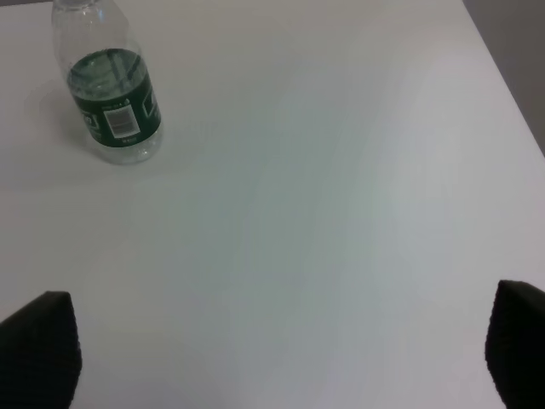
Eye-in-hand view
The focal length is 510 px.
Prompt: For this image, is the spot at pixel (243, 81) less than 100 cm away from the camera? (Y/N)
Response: Y.

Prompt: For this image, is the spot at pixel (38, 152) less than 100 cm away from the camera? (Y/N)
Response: Y.

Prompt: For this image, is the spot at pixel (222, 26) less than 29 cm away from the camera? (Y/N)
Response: N.

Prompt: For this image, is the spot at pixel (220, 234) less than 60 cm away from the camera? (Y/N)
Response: Y.

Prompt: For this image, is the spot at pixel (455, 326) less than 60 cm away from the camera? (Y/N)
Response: Y.

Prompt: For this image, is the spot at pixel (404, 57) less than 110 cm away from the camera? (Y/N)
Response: Y.

